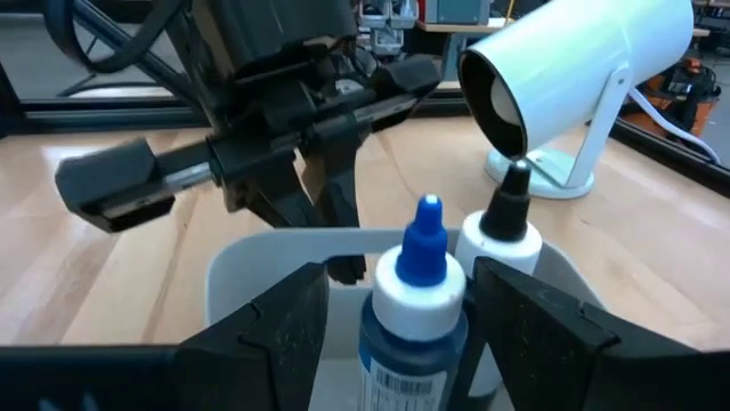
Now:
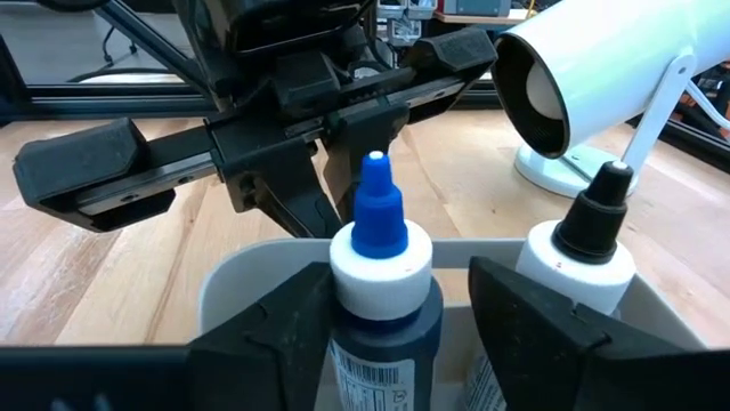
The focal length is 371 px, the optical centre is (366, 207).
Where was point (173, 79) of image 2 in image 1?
[162, 92]
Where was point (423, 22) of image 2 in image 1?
[405, 31]
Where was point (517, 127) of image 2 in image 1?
[485, 133]
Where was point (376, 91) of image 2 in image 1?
[345, 108]
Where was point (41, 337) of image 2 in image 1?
[51, 330]
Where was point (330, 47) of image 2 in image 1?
[306, 76]
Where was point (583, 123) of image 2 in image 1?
[539, 129]
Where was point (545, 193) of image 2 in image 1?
hidden
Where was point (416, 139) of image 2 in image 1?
[394, 146]
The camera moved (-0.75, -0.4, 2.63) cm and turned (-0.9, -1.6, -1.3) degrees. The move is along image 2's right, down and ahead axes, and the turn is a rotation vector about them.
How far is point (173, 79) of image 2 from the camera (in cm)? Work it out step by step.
In image 1: (162, 92)
Lens distortion: small
Corrected for the turn = (162, 92) rotated by (0.9, 1.6, 1.3) degrees = (177, 83)
Parallax in x = 177 - 173 = 4 px, too small to triangulate
Estimated depth ≈ 46.6 cm
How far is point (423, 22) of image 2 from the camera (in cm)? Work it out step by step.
In image 1: (405, 31)
Lens distortion: small
Corrected for the turn = (405, 31) rotated by (0.9, 1.6, 1.3) degrees = (420, 24)
Parallax in x = 420 - 423 = -3 px, too small to triangulate
Estimated depth ≈ 187.5 cm
